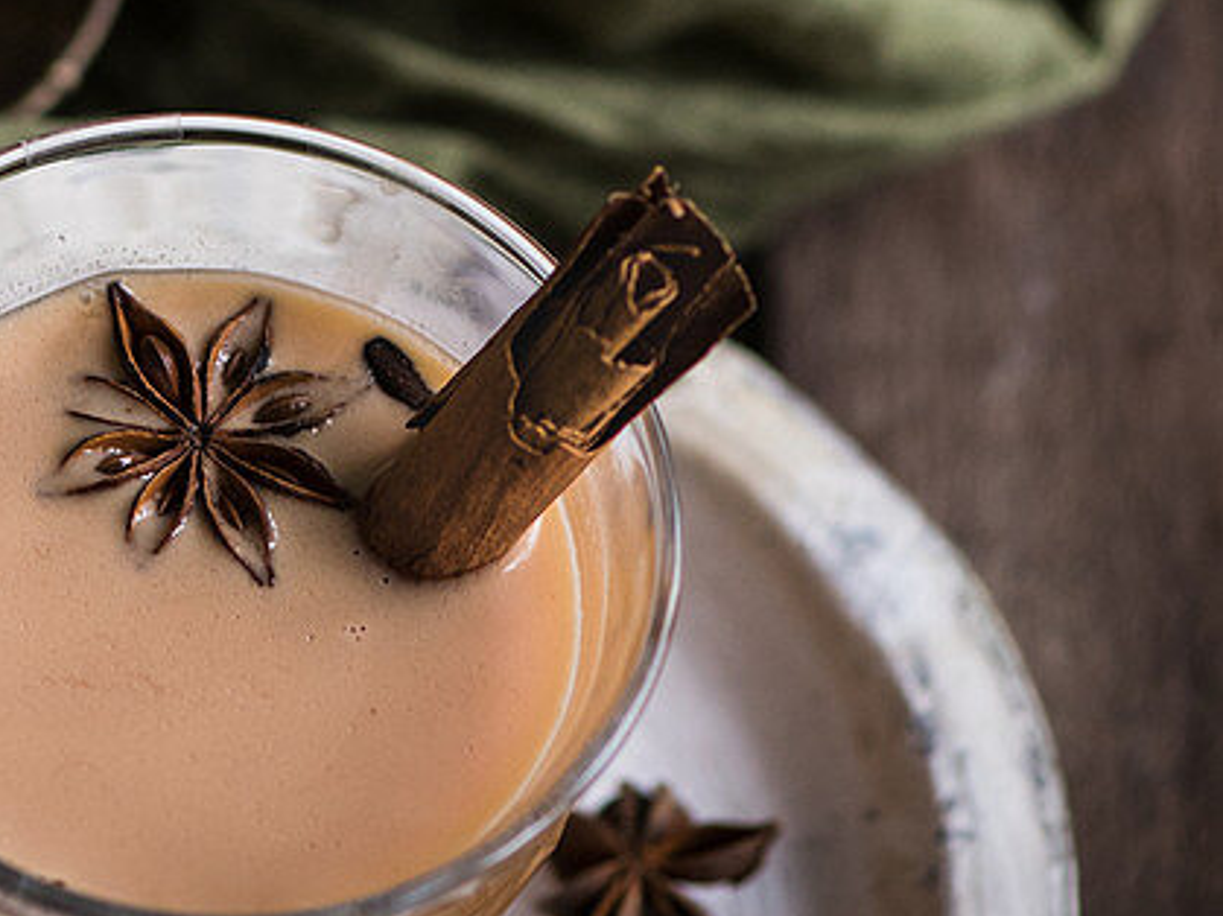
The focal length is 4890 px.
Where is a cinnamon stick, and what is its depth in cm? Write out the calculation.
Position in the image: (556, 383)
Edge pixels: (386, 561), (710, 220)
Apparent size = √((710 − 386)² + (561 − 220)²) = 470 px
Real size ≈ 4.0 cm
Depth = focal length × real size ÷ apparent size = 4890 × 4.0 ÷ 470 = 41.6 cm
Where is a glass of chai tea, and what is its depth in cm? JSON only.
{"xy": [179, 619], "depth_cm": 43.7}
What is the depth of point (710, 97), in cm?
51.7
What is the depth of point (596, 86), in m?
0.517
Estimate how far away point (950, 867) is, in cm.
46.8
